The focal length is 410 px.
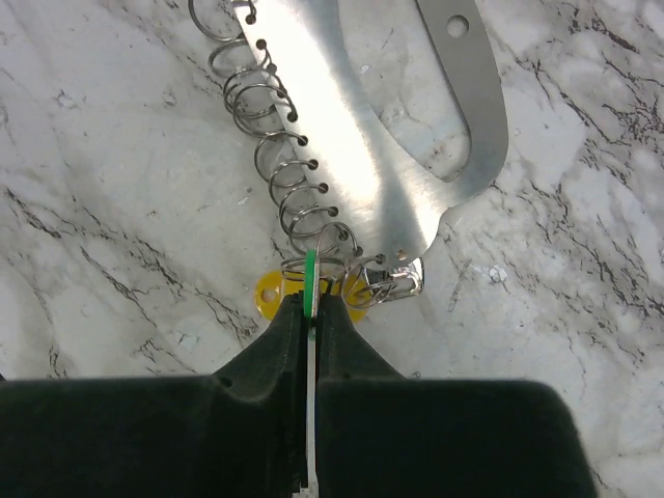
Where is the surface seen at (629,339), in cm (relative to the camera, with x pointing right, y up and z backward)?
(12.5, -3.7, -17.1)

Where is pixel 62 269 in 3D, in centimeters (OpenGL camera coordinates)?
(-12.3, -0.8, -18.2)

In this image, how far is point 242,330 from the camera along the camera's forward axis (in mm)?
181

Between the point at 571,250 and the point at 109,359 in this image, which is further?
the point at 109,359

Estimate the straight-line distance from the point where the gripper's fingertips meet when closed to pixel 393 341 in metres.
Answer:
0.05

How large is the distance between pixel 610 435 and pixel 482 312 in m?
0.08

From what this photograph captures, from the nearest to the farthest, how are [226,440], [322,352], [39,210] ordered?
[226,440], [322,352], [39,210]

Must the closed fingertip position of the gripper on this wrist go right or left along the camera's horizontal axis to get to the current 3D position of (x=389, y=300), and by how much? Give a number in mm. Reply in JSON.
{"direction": "right", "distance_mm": 29}

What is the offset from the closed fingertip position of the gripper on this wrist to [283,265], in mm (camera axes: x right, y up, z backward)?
(-16, 14, -22)

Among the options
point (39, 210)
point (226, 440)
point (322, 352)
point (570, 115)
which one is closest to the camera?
point (226, 440)

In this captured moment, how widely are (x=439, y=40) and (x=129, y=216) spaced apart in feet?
0.48

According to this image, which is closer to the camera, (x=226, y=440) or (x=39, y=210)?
(x=226, y=440)

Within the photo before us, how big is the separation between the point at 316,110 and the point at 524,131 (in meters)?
0.08

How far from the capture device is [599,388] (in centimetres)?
17.6

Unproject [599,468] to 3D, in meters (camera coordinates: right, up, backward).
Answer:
(0.120, -0.098, -0.182)

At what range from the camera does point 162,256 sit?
178 millimetres

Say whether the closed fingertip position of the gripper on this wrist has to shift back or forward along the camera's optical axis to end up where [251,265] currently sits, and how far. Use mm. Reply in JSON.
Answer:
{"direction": "forward", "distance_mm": 27}

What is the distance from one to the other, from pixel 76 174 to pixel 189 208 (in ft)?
0.17

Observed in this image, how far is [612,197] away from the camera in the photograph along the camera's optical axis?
161mm

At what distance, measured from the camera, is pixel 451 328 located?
0.575 ft

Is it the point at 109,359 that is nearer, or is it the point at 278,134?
the point at 278,134

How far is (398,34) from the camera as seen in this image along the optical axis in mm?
156

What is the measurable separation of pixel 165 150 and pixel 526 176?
0.15 meters

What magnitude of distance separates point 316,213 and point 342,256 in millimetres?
21

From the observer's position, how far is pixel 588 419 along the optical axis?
0.18 metres

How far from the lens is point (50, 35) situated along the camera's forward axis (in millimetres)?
164

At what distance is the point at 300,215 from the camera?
0.17 meters
